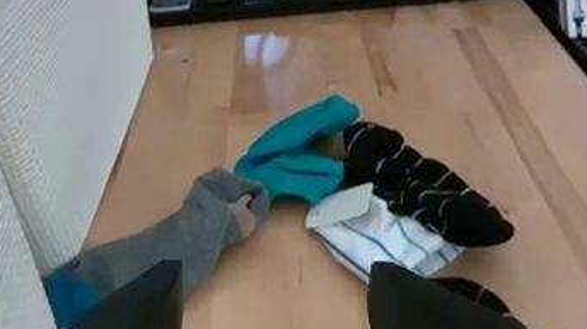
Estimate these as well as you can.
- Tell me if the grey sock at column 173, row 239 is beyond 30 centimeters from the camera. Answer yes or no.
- yes
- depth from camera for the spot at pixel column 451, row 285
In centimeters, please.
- I'd say 36.9 centimeters.
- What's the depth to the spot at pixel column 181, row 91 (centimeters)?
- I'd estimate 62.1 centimeters.
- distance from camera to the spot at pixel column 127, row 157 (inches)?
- I'd say 20.3 inches.
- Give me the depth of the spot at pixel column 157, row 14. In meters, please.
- Approximately 0.749 meters.
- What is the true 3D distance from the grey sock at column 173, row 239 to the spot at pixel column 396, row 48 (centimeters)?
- It's about 40.7 centimeters.
